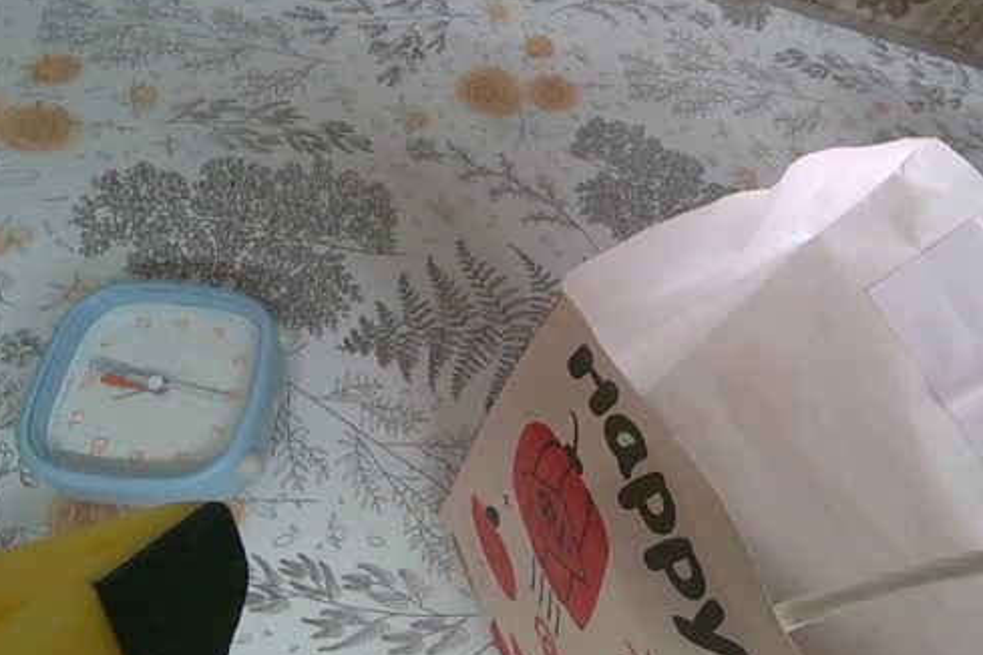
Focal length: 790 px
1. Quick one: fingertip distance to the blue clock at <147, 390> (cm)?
30.5
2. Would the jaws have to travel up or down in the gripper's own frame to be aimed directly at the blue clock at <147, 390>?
down
